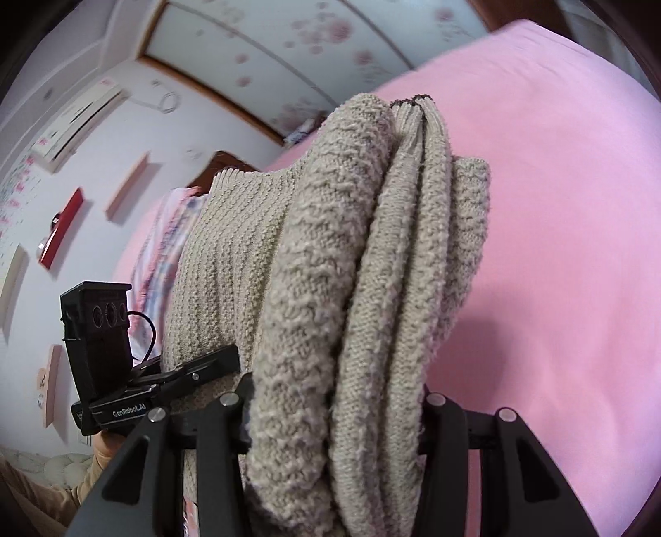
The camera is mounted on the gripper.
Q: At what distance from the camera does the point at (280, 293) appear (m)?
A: 0.067 metres
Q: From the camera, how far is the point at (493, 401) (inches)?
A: 9.3 inches
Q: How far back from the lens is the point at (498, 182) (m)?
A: 0.353 metres
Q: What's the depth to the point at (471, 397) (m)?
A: 0.262 metres
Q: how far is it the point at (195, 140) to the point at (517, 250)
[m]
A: 2.085 metres
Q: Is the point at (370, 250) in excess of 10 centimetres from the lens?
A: no
